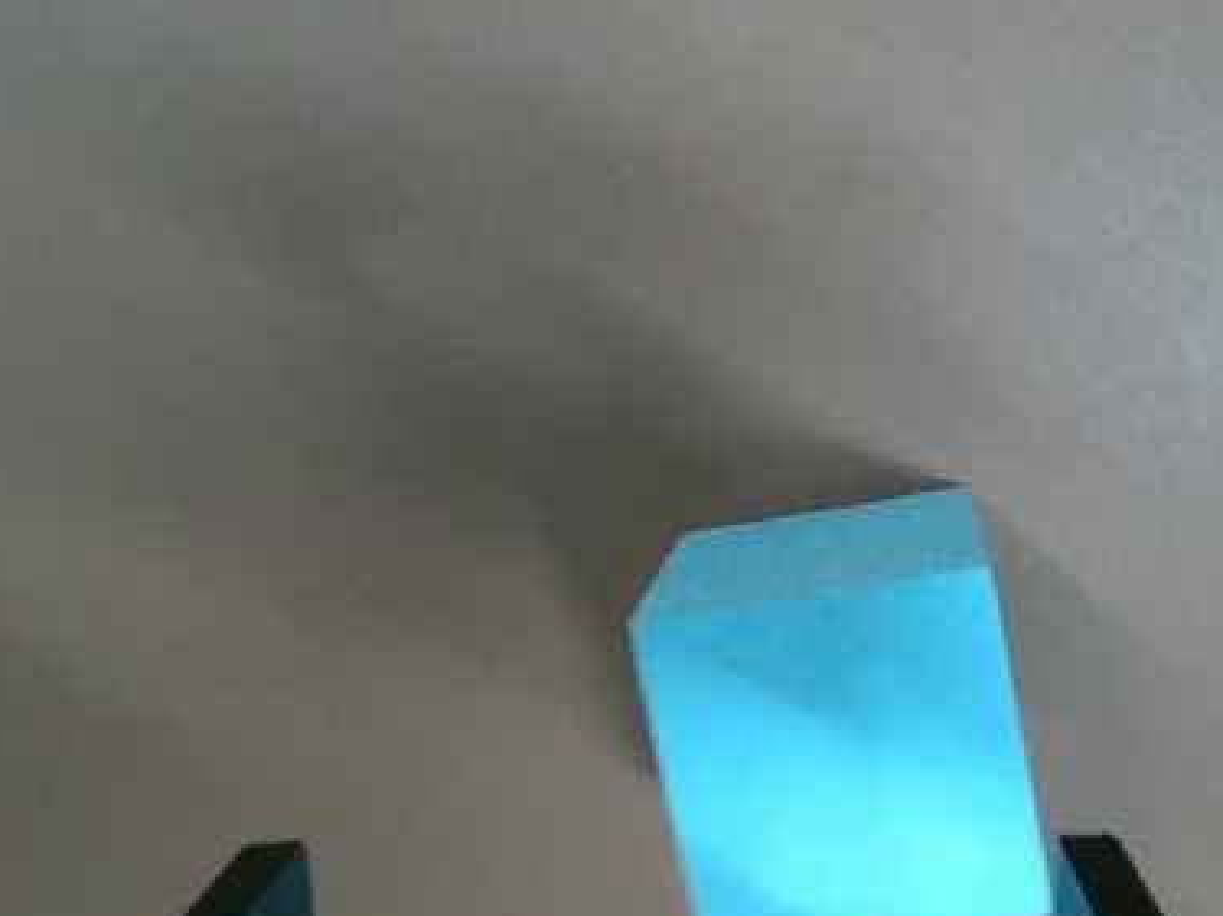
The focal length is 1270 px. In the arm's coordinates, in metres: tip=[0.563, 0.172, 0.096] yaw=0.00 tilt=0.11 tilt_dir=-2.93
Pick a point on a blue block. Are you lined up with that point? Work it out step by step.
Blue block: pixel (816, 653)
Going straight down, the gripper lands at: (727, 731)
Offset right in the picture ≈ 0.015 m
Offset up in the picture ≈ 0.014 m
Picture right, in the arm's axes = (cos(yaw), sin(yaw)) = (cos(0.00), sin(0.00)) = (1.000, 0.000)
Picture up, in the arm's axes = (-sin(yaw), cos(yaw)) = (0.000, 1.000)
Move = offset right × picture right + offset up × picture up = 0.015 × (1.000, 0.000) + 0.014 × (0.000, 1.000) = (0.015, 0.014) m
Goal = tip + move = (0.563, 0.172) + (0.015, 0.014) = (0.578, 0.186) m
Distance to move = √(0.015² + 0.014²) = 0.021 m
Lined up (within 0.02 m)? 0.021 ≥ 0.02, so no
